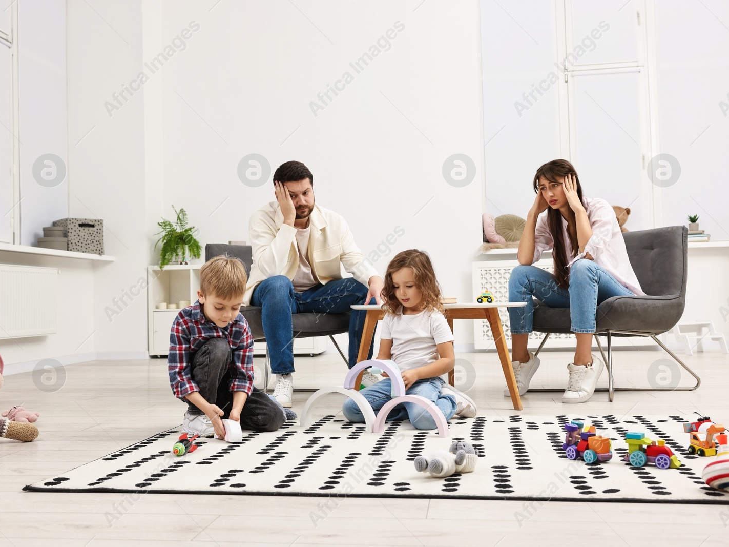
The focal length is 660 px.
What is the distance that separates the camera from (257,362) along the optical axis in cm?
440

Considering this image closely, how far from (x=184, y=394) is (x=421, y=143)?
3350 millimetres

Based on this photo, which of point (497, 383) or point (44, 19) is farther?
point (44, 19)

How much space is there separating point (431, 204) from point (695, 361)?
196cm

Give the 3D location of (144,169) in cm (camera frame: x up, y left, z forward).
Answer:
(73, 156, 467)

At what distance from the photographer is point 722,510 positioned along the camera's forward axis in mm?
1074

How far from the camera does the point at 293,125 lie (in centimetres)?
485

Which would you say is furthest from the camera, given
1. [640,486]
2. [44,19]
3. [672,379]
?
[44,19]

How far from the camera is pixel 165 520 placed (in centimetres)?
108

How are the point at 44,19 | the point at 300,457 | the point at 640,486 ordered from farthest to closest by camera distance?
the point at 44,19 > the point at 300,457 > the point at 640,486

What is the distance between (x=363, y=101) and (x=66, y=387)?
283 cm

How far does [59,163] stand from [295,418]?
3.44 m

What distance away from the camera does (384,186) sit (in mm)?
4744

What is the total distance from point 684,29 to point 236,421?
4.47 metres

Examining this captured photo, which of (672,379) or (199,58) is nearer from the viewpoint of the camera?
(672,379)

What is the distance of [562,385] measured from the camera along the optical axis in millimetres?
2822

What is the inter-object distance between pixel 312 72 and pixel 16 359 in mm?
2773

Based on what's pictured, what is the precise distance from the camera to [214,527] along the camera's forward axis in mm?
1044

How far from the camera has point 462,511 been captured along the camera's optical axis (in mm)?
1106

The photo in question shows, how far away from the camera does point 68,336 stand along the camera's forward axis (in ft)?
14.7

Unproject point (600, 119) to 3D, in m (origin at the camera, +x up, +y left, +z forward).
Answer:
(1.11, -1.70, 4.79)

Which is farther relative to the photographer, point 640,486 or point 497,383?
point 497,383

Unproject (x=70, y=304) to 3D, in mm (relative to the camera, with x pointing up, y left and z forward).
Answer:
(-212, 1996, 4482)
